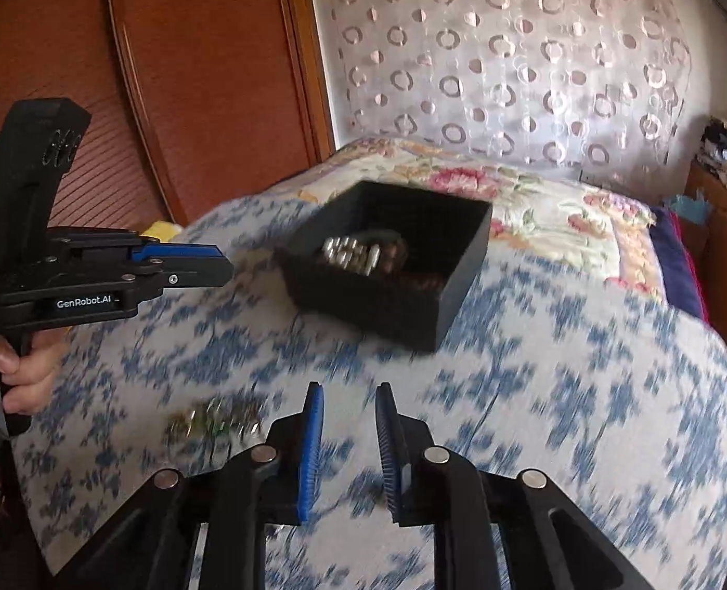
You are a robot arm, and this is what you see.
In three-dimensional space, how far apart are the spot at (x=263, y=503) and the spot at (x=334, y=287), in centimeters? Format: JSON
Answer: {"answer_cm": 16}
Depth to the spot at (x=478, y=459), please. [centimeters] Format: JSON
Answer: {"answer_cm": 15}
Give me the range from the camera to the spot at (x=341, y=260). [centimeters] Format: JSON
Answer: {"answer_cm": 26}
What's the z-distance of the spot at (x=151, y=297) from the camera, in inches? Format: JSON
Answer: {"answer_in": 5}
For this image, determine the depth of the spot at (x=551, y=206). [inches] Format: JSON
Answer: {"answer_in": 36}
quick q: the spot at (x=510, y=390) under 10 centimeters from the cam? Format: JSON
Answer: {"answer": false}
